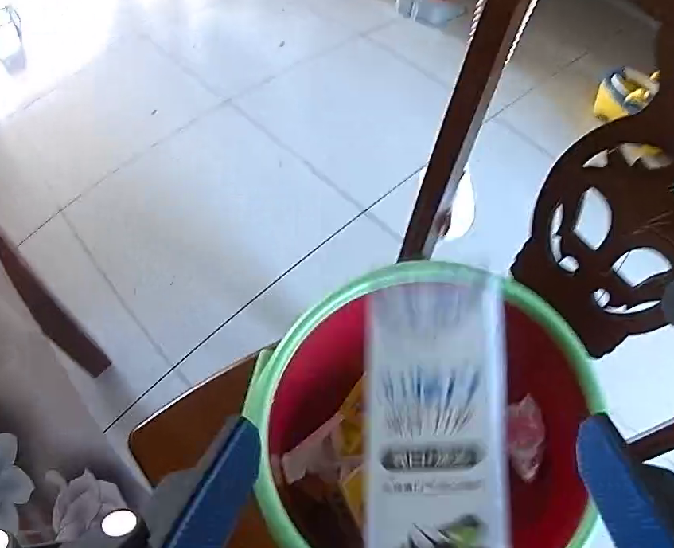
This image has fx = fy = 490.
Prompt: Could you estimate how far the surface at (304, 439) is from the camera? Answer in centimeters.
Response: The distance from the camera to the surface at (304, 439) is 39.0 cm.

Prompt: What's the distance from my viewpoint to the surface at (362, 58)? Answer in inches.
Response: The range from the camera to the surface at (362, 58) is 62.4 in.

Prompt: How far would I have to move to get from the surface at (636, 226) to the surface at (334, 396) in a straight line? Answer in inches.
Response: The distance separating the surface at (636, 226) and the surface at (334, 396) is roughly 11.6 in.

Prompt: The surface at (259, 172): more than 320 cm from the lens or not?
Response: No.

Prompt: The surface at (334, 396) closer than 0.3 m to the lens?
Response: No.

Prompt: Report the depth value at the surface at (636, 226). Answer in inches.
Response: Relative to the camera, the surface at (636, 226) sits at a depth of 13.2 in.

